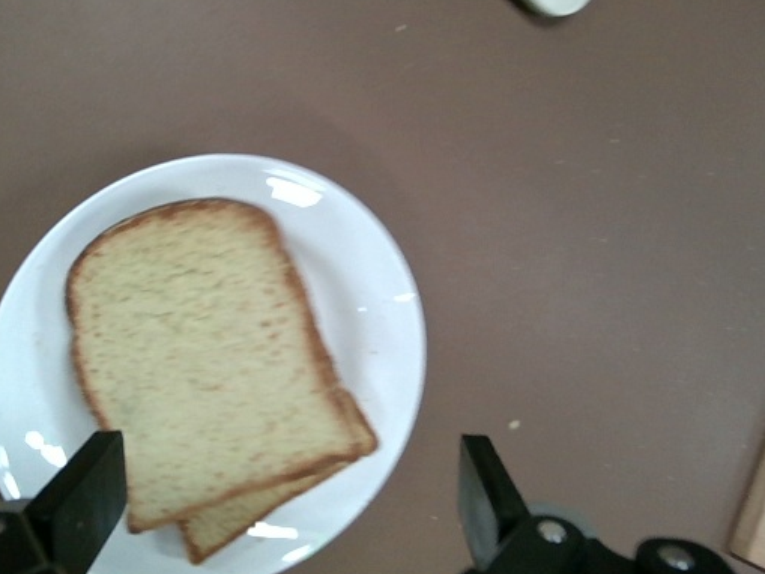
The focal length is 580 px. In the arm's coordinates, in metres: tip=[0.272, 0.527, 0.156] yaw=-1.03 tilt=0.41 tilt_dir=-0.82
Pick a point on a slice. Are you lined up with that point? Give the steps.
Slice: pixel (200, 356)
Going straight down, the gripper lands at: (206, 355)
Error right in the picture ≈ -0.003 m
Error up in the picture ≈ -0.001 m
Picture right, in the arm's axes = (cos(yaw), sin(yaw)) = (cos(-1.03), sin(-1.03)) = (0.515, -0.857)
Picture up, in the arm's axes = (-sin(yaw), cos(yaw)) = (0.857, 0.515)
Move = error right × picture right + error up × picture up = -0.003 × (0.515, -0.857) + (-0.001) × (0.857, 0.515) = (-0.002, 0.002) m
Target = tip + move = (0.272, 0.527) + (-0.002, 0.002) = (0.270, 0.529) m
Length of the move = √((-0.002)² + 0.002²) = 0.003 m
Lined up (within 0.02 m)? 0.003 < 0.02, so yes
